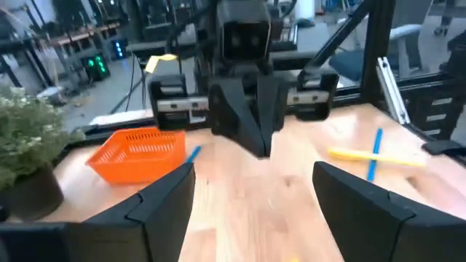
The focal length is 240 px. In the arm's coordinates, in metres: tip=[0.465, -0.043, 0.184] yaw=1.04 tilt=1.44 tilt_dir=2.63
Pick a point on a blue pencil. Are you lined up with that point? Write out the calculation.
Blue pencil: at (373, 164)
Spot straight below the gripper: below the image
Gap right in the image ≈ 0.189 m
Gap up in the image ≈ 0.222 m
Image right, in the arm's axes = (cos(yaw), sin(yaw)) = (cos(1.04), sin(1.04)) = (0.506, 0.862)
Image up, in the arm's axes = (-sin(yaw), cos(yaw)) = (-0.862, 0.506)
Move = gap right × image right + gap up × image up = 0.189 × (0.506, 0.862) + 0.222 × (-0.862, 0.506) = (-0.096, 0.275) m
New position = tip + move = (0.465, -0.043) + (-0.096, 0.275) = (0.369, 0.232) m
Distance to move = √((-0.096)² + 0.275²) = 0.291 m
Lined up (within 0.02 m)? 0.291 ≥ 0.02, so no
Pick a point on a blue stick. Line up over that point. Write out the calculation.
Blue stick: at (196, 150)
Spot straight below the gripper: below the image
Gap right in the image ≈ -0.113 m
Gap up in the image ≈ 0.325 m
Image right, in the arm's axes = (cos(yaw), sin(yaw)) = (cos(1.04), sin(1.04)) = (0.506, 0.862)
Image up, in the arm's axes = (-sin(yaw), cos(yaw)) = (-0.862, 0.506)
Move = gap right × image right + gap up × image up = -0.113 × (0.506, 0.862) + 0.325 × (-0.862, 0.506) = (-0.337, 0.067) m
New position = tip + move = (0.465, -0.043) + (-0.337, 0.067) = (0.128, 0.024) m
Distance to move = √((-0.337)² + 0.067²) = 0.344 m
Lined up before moving (within 0.02 m)? 0.344 ≥ 0.02, so no
